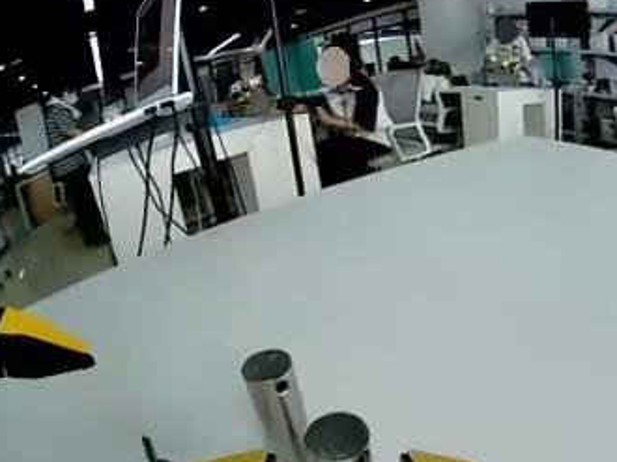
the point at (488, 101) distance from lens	2.88 metres.
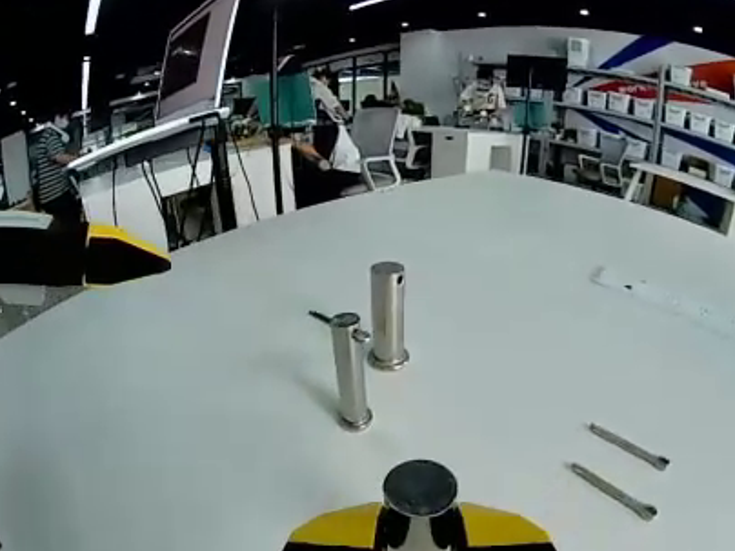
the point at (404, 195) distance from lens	0.69 metres.
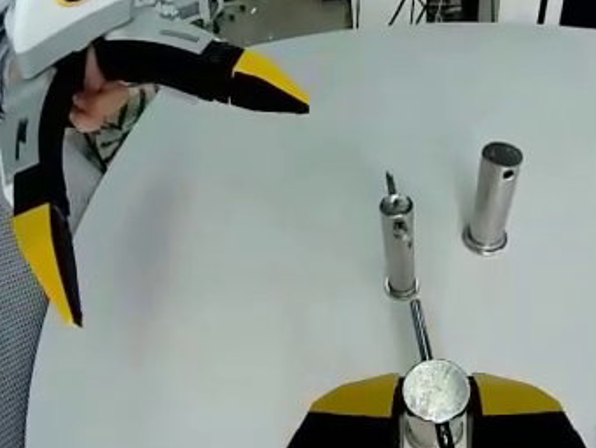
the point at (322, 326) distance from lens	0.19 metres.
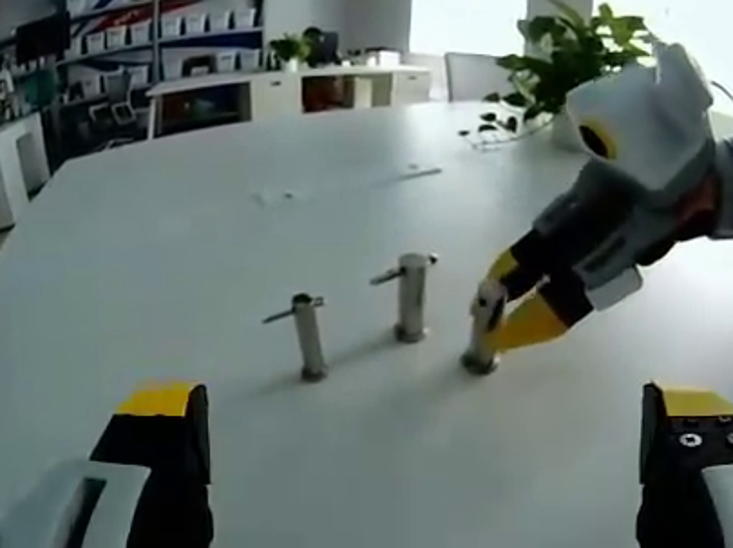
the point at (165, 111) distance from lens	3.96 metres.
